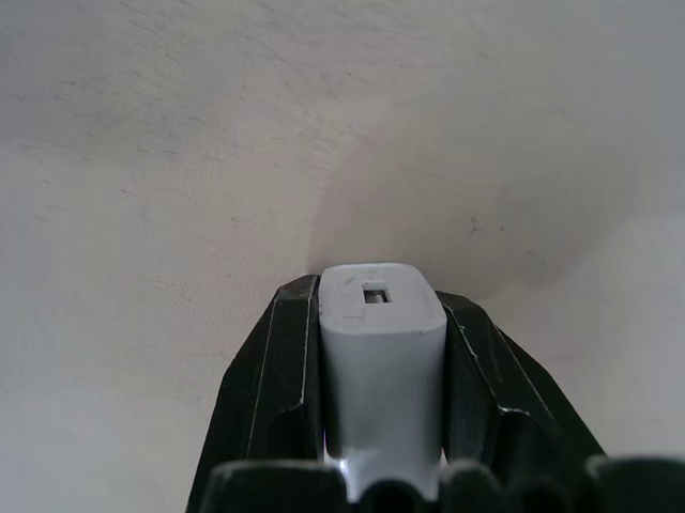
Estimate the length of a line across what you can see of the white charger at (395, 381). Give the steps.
Physical span ≈ 2.0 cm
Edges: (328, 384), (441, 380)
Span in the image = √((441 - 328)² + (384 - 380)²) = 113 px
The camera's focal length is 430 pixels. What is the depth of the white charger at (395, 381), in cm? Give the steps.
Distance = focal length · physical span / span in the image = 430 · 2.0 / 113 = 7.6 cm
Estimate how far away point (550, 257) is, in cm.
10.1
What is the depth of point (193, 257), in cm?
10.1
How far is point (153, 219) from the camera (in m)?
0.096
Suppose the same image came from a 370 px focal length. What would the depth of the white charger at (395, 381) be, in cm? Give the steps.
Distance = focal length · physical span / span in the image = 370 · 2.0 / 113 = 6.5 cm
